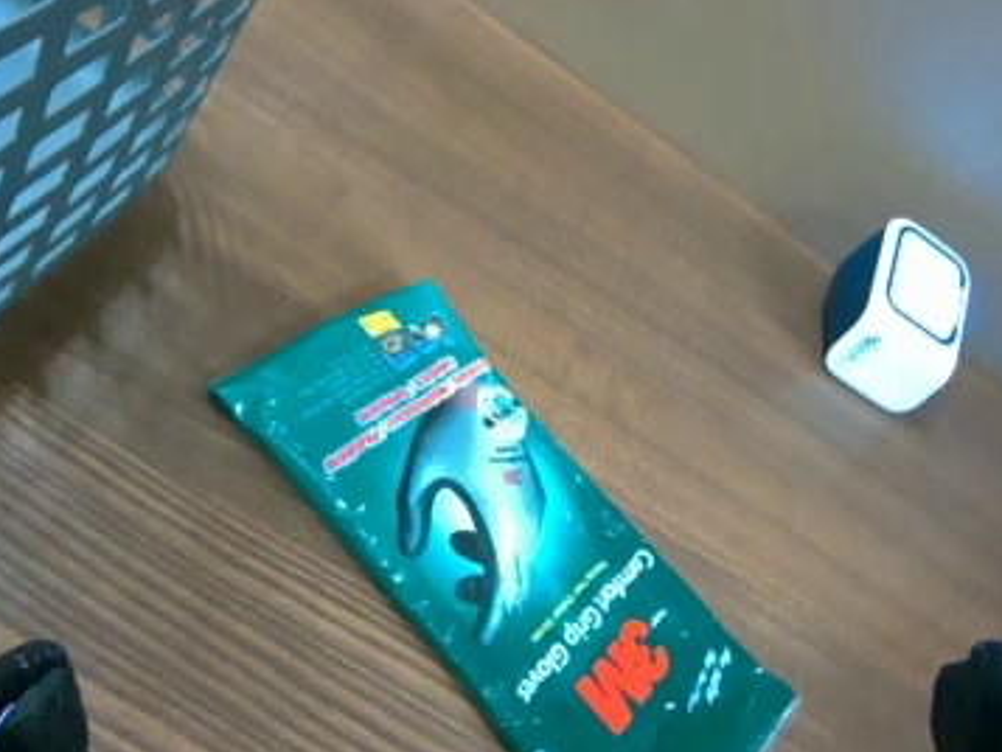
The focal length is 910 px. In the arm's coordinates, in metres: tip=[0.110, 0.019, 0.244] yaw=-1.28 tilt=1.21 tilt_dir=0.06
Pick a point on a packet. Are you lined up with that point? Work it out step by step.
Packet: at (638, 711)
Spot straight below the gripper: below the image
Gap right in the image ≈ 0.209 m
Gap up in the image ≈ 0.106 m
Image right, in the arm's axes = (cos(yaw), sin(yaw)) = (cos(-1.28), sin(-1.28)) = (0.287, -0.958)
Image up, in the arm's axes = (-sin(yaw), cos(yaw)) = (0.958, 0.287)
Move = gap right * image right + gap up * image up = 0.209 * (0.287, -0.958) + 0.106 * (0.958, 0.287) = (0.162, -0.170) m
New position = tip + move = (0.110, 0.019) + (0.162, -0.170) = (0.272, -0.151) m
Distance to move = sqrt(0.162^2 + (-0.170)^2) = 0.235 m
Lined up (within 0.02 m)? 0.235 >= 0.02, so no
